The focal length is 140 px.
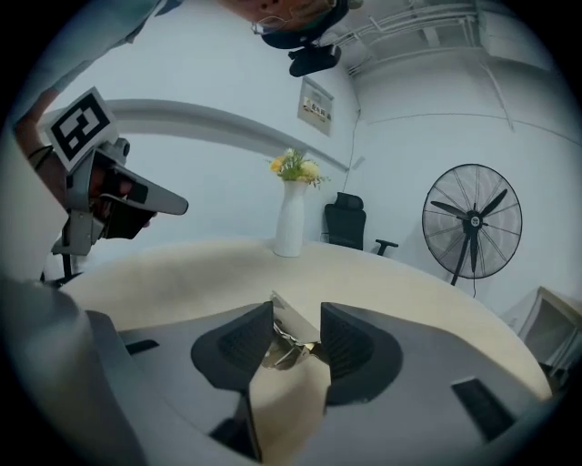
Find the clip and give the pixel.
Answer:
[286,341]

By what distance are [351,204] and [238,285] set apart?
159.7 cm

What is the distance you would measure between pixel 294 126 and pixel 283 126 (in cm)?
12.6

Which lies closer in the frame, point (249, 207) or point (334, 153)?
point (249, 207)

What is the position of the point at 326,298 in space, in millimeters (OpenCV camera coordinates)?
(67, 131, 257)

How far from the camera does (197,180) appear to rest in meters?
0.85

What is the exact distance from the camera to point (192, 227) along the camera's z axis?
895 mm

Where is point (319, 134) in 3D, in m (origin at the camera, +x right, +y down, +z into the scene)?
(0.283, -1.053, 1.253)

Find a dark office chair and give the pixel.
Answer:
[345,222]

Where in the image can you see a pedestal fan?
(474, 222)

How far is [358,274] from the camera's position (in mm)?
397

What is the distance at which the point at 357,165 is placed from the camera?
1693mm

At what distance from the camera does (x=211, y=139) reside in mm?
821

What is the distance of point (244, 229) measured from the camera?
116.5cm

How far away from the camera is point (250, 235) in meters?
1.21

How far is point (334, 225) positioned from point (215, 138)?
4.612ft

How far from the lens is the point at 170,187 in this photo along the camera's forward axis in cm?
73.4

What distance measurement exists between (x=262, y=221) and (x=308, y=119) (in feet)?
3.70

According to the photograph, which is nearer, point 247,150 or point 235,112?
point 235,112

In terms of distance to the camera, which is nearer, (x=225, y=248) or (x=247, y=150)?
(x=225, y=248)
